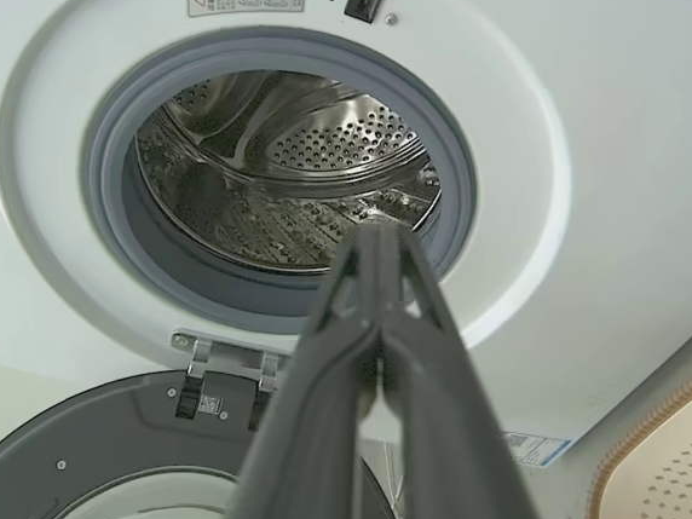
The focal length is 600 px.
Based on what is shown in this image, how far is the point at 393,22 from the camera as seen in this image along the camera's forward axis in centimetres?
41.1

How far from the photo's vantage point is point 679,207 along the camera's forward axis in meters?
0.508

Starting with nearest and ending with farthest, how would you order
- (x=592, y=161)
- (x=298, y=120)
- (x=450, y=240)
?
(x=592, y=161) < (x=450, y=240) < (x=298, y=120)

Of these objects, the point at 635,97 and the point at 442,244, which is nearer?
the point at 635,97

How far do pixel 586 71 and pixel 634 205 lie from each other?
0.483 feet

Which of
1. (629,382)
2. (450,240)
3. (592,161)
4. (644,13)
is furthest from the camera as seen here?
(629,382)

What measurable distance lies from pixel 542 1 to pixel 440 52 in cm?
8.0

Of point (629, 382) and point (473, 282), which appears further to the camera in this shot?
point (629, 382)

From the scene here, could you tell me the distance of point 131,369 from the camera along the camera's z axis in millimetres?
675

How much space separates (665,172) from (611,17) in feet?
0.512

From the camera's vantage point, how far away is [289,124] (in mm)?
899

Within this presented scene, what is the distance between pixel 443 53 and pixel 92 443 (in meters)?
0.482

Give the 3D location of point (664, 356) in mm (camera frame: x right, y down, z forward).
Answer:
(357, 109, 665)

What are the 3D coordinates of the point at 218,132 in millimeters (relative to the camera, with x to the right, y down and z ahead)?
(-197, -196, 912)

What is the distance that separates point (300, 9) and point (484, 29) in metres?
0.131

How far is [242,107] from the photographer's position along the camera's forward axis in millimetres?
881

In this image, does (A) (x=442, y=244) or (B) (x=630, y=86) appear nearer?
(B) (x=630, y=86)

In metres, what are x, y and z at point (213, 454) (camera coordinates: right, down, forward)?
(-0.132, 0.193, 0.618)

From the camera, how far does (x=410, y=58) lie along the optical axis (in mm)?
432

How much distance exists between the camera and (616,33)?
0.395 m

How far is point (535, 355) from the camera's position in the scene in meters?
0.656

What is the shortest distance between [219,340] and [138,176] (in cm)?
20.6

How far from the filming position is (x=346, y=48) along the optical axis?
428 millimetres
